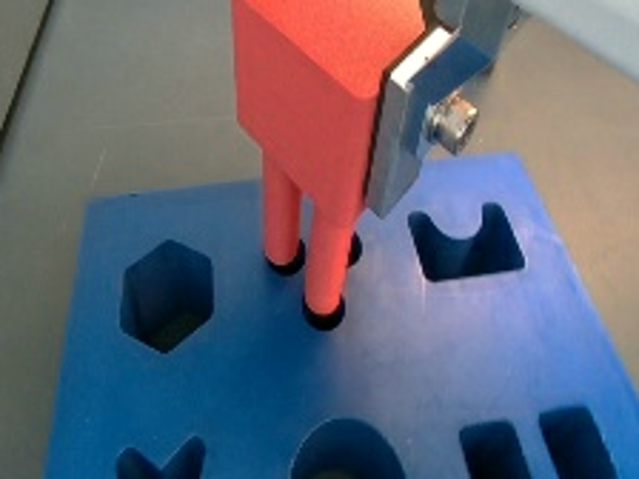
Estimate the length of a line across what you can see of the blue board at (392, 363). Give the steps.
Physical size ≈ 22.8 cm
Endpoints: (64, 363), (617, 363)
Size in pixels = 617 - 64 = 553 px
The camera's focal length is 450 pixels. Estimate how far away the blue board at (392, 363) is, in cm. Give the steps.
Distance = focal length × physical size / size in pixels = 450 × 22.8 / 553 = 18.6 cm
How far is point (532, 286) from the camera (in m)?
0.20
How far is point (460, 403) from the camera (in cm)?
17.5
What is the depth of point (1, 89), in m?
0.31
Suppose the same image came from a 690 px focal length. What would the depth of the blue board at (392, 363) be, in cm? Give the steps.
Distance = focal length × physical size / size in pixels = 690 × 22.8 / 553 = 28.4 cm
